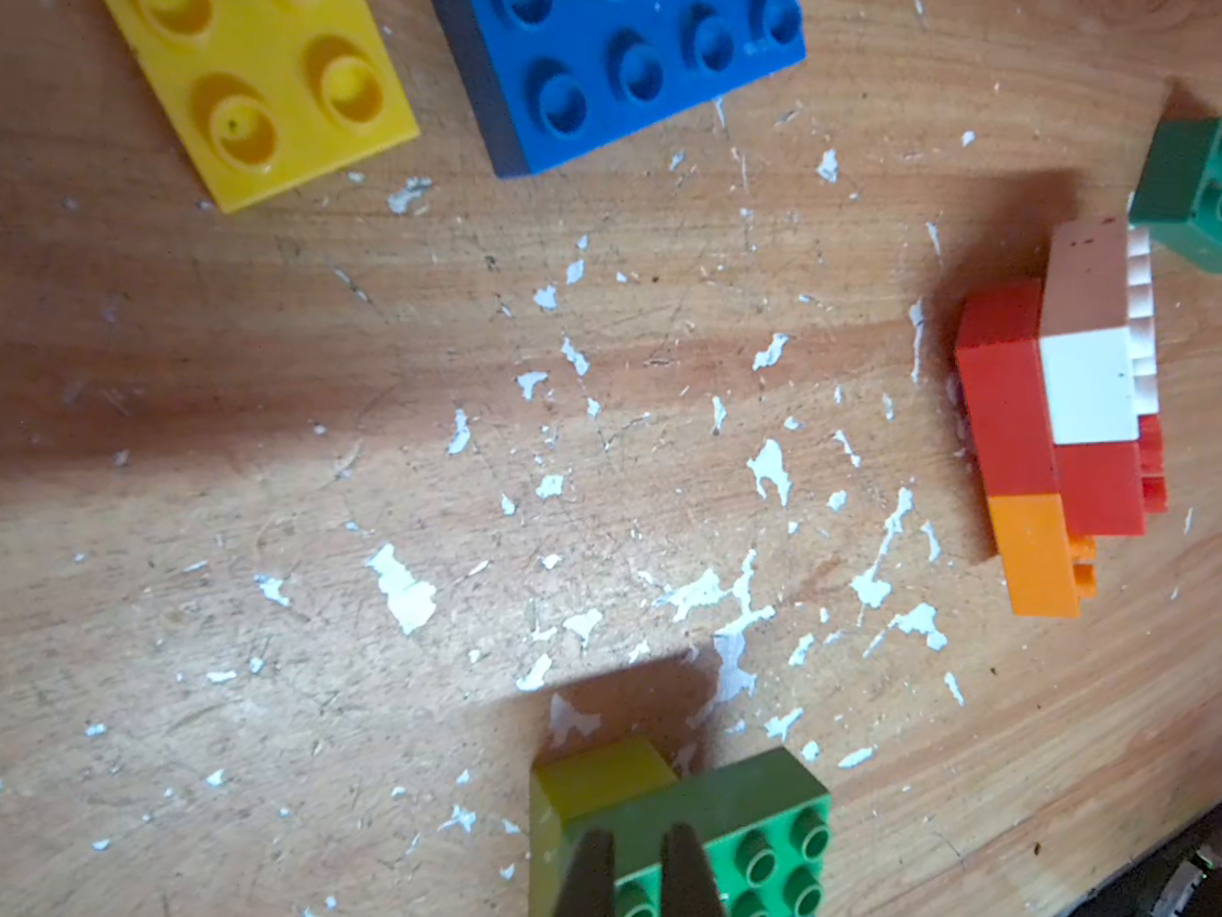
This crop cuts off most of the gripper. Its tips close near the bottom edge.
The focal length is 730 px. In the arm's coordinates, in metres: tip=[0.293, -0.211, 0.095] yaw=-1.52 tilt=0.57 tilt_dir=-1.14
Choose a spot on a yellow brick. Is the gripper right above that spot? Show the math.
Yellow brick: at (229, 4)
Where the gripper would land: (457, 615)
Offset right in the picture: about -0.032 m
Offset up in the picture: about 0.103 m
Picture right, in the arm's axes = (cos(yaw), sin(yaw)) = (cos(-1.52), sin(-1.52)) = (0.051, -0.999)
Picture up, in the arm's axes = (-sin(yaw), cos(yaw)) = (0.999, 0.051)
Move = offset right * picture right + offset up * picture up = -0.032 * (0.051, -0.999) + 0.103 * (0.999, 0.051) = (0.101, 0.037) m
New position = tip + move = (0.293, -0.211) + (0.101, 0.037) = (0.394, -0.174) m
Length of the move = sqrt(0.101^2 + 0.037^2) = 0.108 m
Lined up (within 0.02 m)? 0.108 >= 0.02, so no
